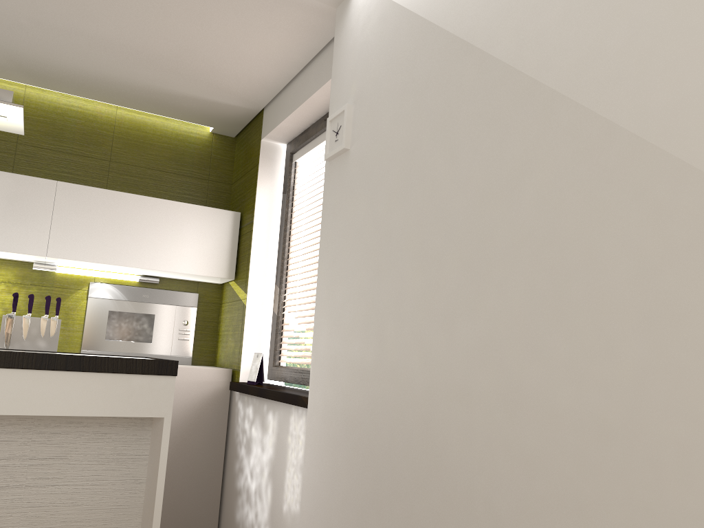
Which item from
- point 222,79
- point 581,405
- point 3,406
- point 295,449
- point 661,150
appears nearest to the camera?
point 661,150

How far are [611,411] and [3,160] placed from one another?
3.62m

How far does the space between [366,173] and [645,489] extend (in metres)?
1.40

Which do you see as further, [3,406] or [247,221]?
[247,221]

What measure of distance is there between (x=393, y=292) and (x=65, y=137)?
2.78 metres

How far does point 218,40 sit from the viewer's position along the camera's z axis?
116 inches

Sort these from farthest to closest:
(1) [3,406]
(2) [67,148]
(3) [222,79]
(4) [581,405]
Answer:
(2) [67,148]
(3) [222,79]
(1) [3,406]
(4) [581,405]

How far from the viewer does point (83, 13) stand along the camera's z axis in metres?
2.79

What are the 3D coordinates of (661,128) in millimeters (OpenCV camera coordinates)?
(573, -251, 1127)

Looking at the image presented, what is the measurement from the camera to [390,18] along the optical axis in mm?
2167

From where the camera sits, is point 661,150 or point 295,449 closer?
point 661,150

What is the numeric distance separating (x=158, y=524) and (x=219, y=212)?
213 cm

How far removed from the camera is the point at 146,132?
3981 millimetres

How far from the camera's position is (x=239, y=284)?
3.75 metres

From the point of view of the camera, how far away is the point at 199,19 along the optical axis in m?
2.78

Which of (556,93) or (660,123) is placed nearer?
(660,123)

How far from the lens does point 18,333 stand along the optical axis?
338 centimetres

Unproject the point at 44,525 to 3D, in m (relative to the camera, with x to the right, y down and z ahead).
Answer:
(-1.05, 0.89, 2.08)

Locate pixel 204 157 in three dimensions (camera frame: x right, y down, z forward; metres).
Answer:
(-1.00, -0.72, 4.14)

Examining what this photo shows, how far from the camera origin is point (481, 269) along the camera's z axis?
60.5 inches

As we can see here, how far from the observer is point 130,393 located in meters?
2.06

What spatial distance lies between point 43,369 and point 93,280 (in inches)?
74.8

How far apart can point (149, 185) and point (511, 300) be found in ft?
10.2
